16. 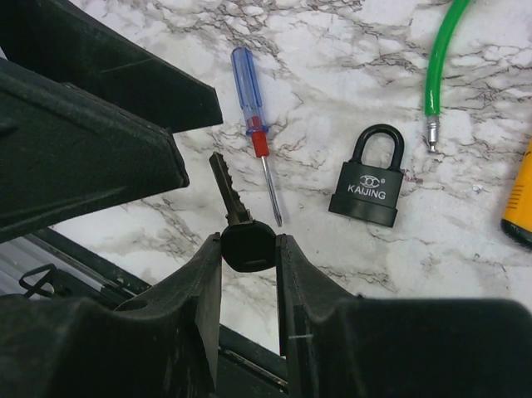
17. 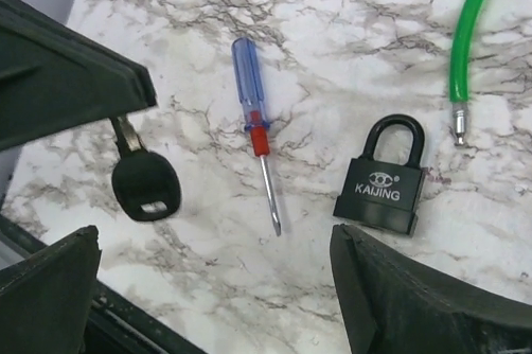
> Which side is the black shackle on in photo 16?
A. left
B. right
B
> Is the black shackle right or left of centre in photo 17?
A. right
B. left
A
